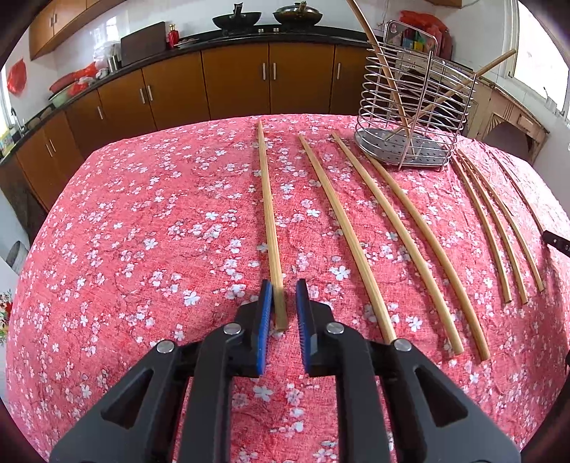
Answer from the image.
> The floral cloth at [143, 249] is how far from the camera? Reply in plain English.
I'd say 14.5 cm.
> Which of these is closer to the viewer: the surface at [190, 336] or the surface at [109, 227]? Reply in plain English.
Should be the surface at [190, 336].
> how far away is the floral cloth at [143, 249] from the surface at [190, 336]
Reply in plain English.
Best guess: 8.1 cm.
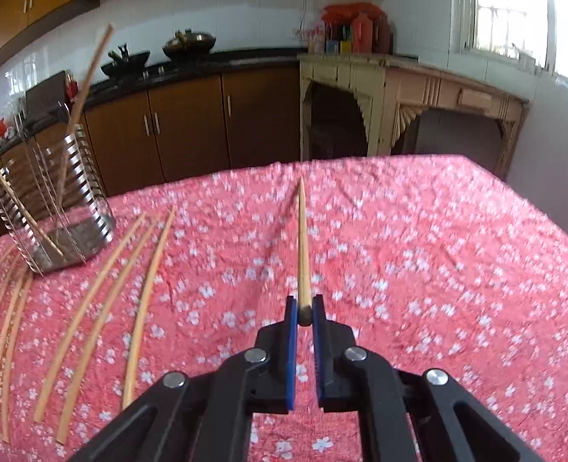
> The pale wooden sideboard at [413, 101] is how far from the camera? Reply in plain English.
I'd say 59.1 cm.
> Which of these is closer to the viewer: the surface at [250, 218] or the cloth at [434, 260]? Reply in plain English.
Should be the cloth at [434, 260].
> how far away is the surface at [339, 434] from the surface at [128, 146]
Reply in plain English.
Best guess: 144.6 cm.
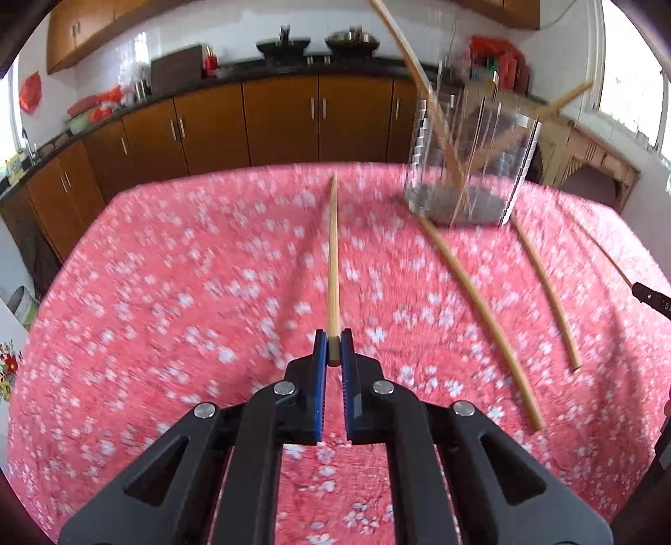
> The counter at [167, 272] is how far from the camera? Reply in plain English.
I'd say 19.1 cm.
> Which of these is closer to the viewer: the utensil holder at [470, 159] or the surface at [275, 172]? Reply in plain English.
Should be the utensil holder at [470, 159].
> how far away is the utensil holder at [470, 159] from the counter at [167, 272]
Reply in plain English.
Best guess: 29.3 cm.
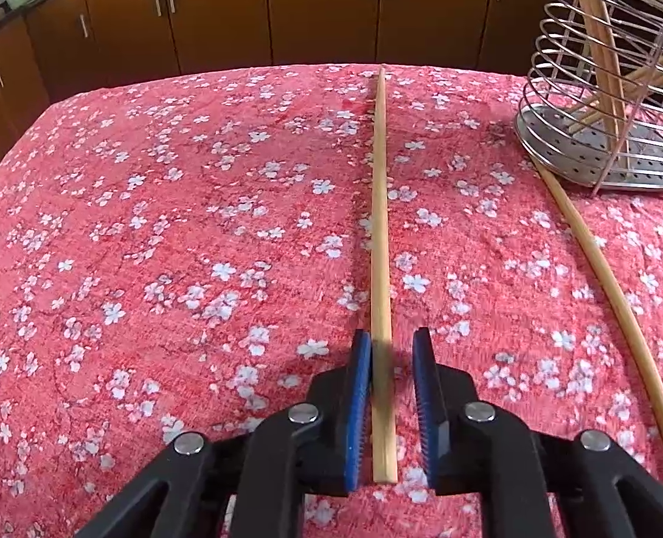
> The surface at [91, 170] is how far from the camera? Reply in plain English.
I'd say 20.8 cm.
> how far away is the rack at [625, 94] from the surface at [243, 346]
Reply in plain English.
Best guess: 21.7 cm.
